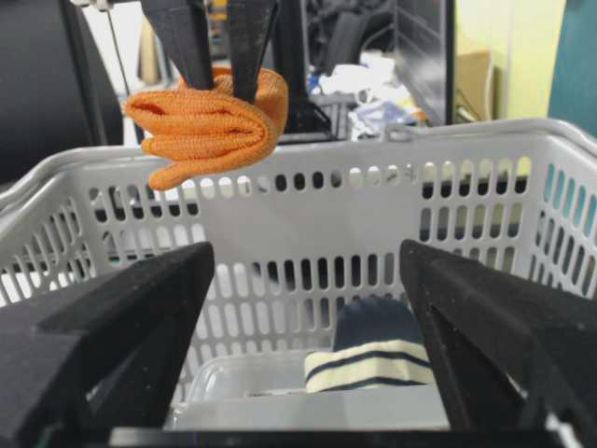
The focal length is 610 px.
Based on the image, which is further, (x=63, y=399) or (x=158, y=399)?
(x=158, y=399)

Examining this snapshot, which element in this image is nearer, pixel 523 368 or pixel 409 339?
pixel 523 368

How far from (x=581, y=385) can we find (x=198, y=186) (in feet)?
1.158

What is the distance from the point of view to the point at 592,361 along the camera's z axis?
7.9 cm

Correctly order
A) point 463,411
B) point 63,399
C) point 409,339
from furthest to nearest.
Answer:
point 409,339 → point 463,411 → point 63,399

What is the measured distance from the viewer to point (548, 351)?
0.087 metres

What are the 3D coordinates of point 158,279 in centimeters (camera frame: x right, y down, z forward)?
(-2.7, 0.9, 12.2)

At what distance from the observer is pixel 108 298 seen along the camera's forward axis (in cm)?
10.5

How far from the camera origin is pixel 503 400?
11.8cm

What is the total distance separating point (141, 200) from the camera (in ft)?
1.402

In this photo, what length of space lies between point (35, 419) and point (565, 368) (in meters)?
0.071

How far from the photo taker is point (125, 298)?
4.19 inches

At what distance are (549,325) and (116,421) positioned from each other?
80 millimetres

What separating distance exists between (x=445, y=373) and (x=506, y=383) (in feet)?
0.043

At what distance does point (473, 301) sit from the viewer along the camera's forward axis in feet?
0.383

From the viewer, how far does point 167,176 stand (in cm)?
27.8

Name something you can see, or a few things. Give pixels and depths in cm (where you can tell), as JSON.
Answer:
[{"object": "cloth", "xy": [209, 127], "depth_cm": 26.1}, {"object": "shopping basket", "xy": [391, 150]}]

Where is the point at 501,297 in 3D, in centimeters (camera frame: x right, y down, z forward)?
(3.5, 1.1, 10.4)
